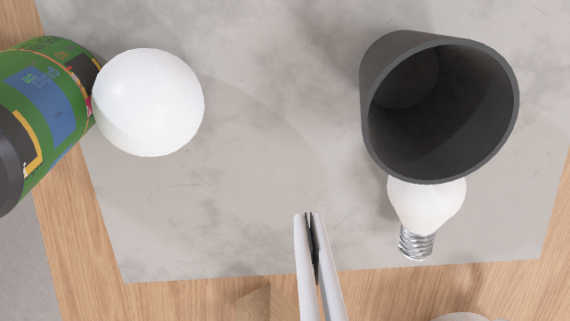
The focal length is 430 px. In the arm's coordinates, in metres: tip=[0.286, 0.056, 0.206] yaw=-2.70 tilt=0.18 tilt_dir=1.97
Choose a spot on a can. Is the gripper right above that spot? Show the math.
Can: pixel (41, 110)
Where the gripper would land: (293, 80)
Error right in the picture ≈ -0.128 m
Error up in the picture ≈ 0.012 m (measured parallel to the ground, though from here the point appears below the landing spot)
Picture right, in the arm's axes = (cos(yaw), sin(yaw)) = (cos(-2.70), sin(-2.70)) = (-0.904, -0.427)
Picture up, in the arm's axes = (-sin(yaw), cos(yaw)) = (0.427, -0.904)
Move = error right × picture right + error up × picture up = -0.128 × (-0.904, -0.427) + 0.012 × (0.427, -0.904) = (0.121, 0.044) m
Target = tip + move = (0.286, 0.056) + (0.121, 0.044) = (0.407, 0.100) m
Length of the move = √(0.121² + 0.044²) = 0.129 m
Lined up (within 0.02 m)? 0.129 ≥ 0.02, so no
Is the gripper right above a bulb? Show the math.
Bulb: pixel (423, 212)
Where the gripper would land: (293, 80)
Error right in the picture ≈ 0.086 m
Error up in the picture ≈ -0.076 m
Picture right, in the arm's axes = (cos(yaw), sin(yaw)) = (cos(-2.70), sin(-2.70)) = (-0.904, -0.427)
Picture up, in the arm's axes = (-sin(yaw), cos(yaw)) = (0.427, -0.904)
Move = error right × picture right + error up × picture up = 0.086 × (-0.904, -0.427) + (-0.076) × (0.427, -0.904) = (-0.110, 0.032) m
Target = tip + move = (0.286, 0.056) + (-0.110, 0.032) = (0.176, 0.088) m
Length of the move = √((-0.110)² + 0.032²) = 0.115 m
Lined up (within 0.02 m)? 0.115 ≥ 0.02, so no
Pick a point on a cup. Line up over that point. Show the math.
Cup: pixel (435, 105)
Where the gripper would land: (293, 80)
Error right in the picture ≈ 0.095 m
Error up in the picture ≈ -0.013 m
Picture right, in the arm's axes = (cos(yaw), sin(yaw)) = (cos(-2.70), sin(-2.70)) = (-0.904, -0.427)
Picture up, in the arm's axes = (-sin(yaw), cos(yaw)) = (0.427, -0.904)
Move = error right × picture right + error up × picture up = 0.095 × (-0.904, -0.427) + (-0.013) × (0.427, -0.904) = (-0.091, -0.029) m
Target = tip + move = (0.286, 0.056) + (-0.091, -0.029) = (0.195, 0.027) m
Length of the move = √((-0.091)² + (-0.029)²) = 0.096 m
Already lined up (within 0.02 m)? 0.096 ≥ 0.02, so no
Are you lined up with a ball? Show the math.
Ball: pixel (147, 102)
Where the gripper would land: (293, 80)
Error right in the picture ≈ -0.082 m
Error up in the picture ≈ 0.008 m (measured parallel to the ground, though from here the point appears below the landing spot)
Picture right, in the arm's axes = (cos(yaw), sin(yaw)) = (cos(-2.70), sin(-2.70)) = (-0.904, -0.427)
Picture up, in the arm's axes = (-sin(yaw), cos(yaw)) = (0.427, -0.904)
Move = error right × picture right + error up × picture up = -0.082 × (-0.904, -0.427) + 0.008 × (0.427, -0.904) = (0.078, 0.028) m
Target = tip + move = (0.286, 0.056) + (0.078, 0.028) = (0.364, 0.084) m
Length of the move = √(0.078² + 0.028²) = 0.083 m
Lined up (within 0.02 m)? 0.083 ≥ 0.02, so no
